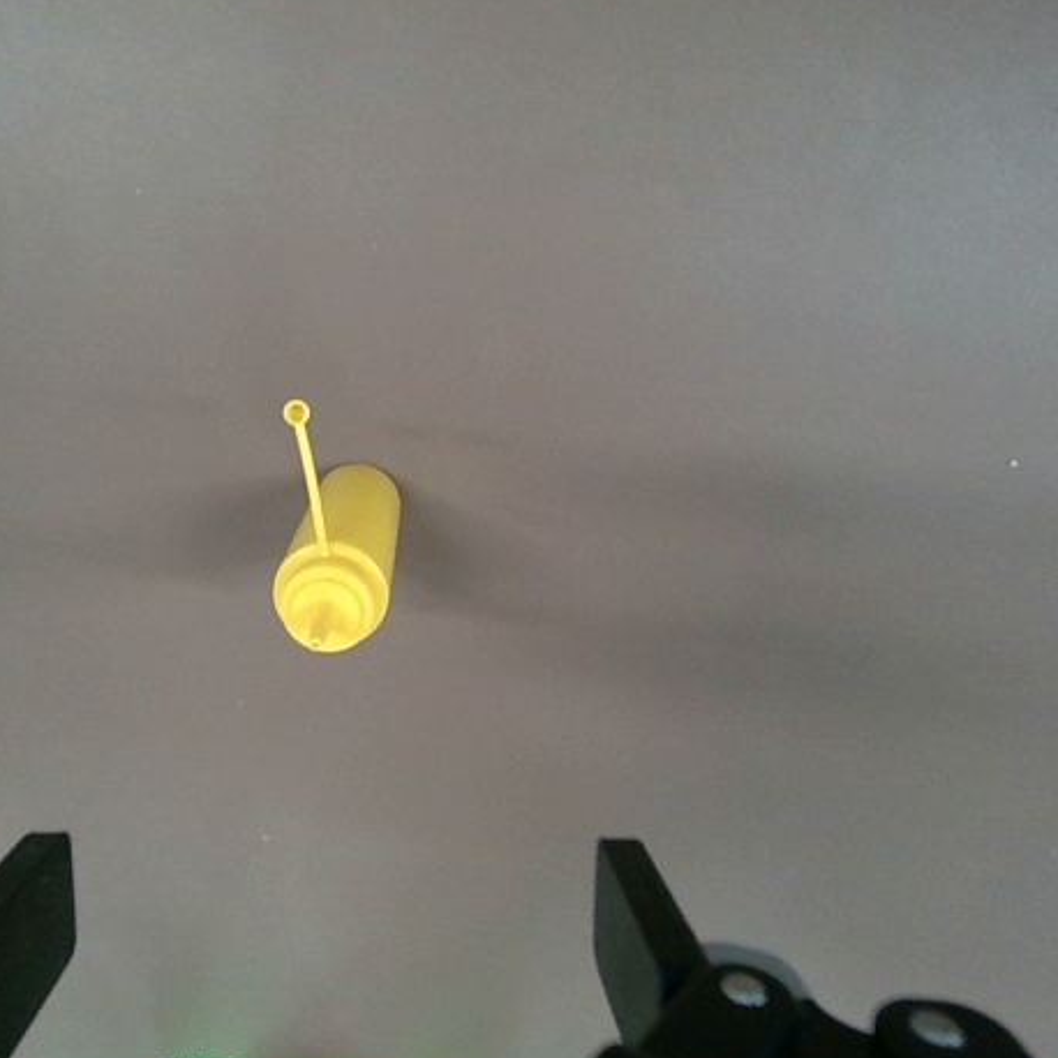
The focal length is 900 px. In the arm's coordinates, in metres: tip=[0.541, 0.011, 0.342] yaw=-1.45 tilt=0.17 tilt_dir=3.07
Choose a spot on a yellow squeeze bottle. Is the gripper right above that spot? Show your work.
Yellow squeeze bottle: at (331, 587)
Going straight down, the gripper lands at: (394, 466)
Offset right in the picture ≈ -0.020 m
Offset up in the picture ≈ -0.018 m
Picture right, in the arm's axes = (cos(yaw), sin(yaw)) = (cos(-1.45), sin(-1.45)) = (0.121, -0.993)
Picture up, in the arm's axes = (-sin(yaw), cos(yaw)) = (0.993, 0.121)
Move = offset right × picture right + offset up × picture up = -0.020 × (0.121, -0.993) + (-0.018) × (0.993, 0.121) = (-0.020, 0.018) m
Goal = tip + move = (0.541, 0.011) + (-0.020, 0.018) = (0.521, 0.029) m
Length of the move = √((-0.020)² + 0.018²) = 0.027 m
Lined up (within 0.02 m)? 0.027 ≥ 0.02, so no
